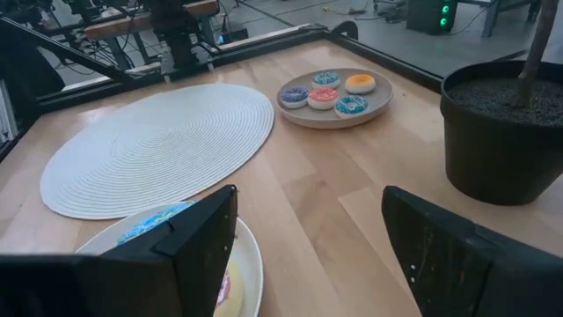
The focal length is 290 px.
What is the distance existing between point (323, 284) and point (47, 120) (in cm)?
68.8

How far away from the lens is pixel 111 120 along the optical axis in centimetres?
55.1

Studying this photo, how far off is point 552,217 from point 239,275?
27.3 cm

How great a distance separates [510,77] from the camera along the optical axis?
277 mm

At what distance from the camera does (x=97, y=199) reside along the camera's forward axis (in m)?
0.361

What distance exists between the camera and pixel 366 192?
304 millimetres

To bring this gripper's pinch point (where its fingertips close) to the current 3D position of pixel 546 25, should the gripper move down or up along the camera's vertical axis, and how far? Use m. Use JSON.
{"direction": "up", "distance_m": 0.116}

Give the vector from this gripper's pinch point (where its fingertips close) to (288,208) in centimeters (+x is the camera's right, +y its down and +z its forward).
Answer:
(-0.2, 3.4, 19.4)

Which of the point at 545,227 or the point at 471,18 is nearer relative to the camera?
the point at 545,227

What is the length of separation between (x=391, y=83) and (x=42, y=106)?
0.747 meters

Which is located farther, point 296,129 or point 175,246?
point 296,129

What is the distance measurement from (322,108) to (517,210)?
0.273 metres

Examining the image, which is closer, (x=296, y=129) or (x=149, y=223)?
(x=149, y=223)

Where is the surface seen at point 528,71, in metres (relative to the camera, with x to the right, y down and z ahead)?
(0.198, -0.070, 0.226)

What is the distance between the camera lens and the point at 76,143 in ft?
1.624

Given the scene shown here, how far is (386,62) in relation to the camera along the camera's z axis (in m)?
0.545

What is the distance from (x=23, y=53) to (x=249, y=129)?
58.0 cm

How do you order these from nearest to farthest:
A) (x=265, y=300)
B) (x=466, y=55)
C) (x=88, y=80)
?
(x=265, y=300)
(x=88, y=80)
(x=466, y=55)

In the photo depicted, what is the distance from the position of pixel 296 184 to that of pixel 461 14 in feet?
13.563

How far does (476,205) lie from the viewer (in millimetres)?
268

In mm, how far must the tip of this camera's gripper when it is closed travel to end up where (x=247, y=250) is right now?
159

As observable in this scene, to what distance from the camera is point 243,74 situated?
64.6cm

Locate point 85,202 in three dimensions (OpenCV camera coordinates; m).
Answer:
(-0.249, 0.055, 0.360)

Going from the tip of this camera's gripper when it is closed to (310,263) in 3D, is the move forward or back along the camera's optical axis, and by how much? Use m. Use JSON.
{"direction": "forward", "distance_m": 0.138}

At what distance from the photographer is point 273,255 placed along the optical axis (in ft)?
0.850

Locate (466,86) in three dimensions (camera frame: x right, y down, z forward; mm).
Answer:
(181, -70, 276)

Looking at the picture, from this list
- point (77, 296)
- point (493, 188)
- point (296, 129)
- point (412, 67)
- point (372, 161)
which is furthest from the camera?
point (412, 67)
